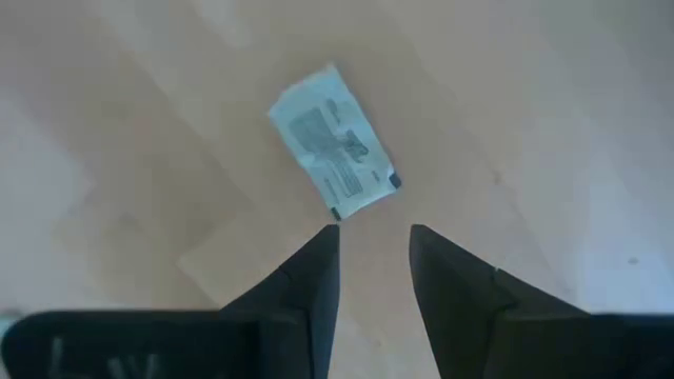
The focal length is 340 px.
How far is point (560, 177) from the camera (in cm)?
15.3
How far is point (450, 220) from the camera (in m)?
0.157
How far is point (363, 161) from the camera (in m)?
0.149
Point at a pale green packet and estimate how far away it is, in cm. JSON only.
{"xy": [317, 116], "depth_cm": 14.3}
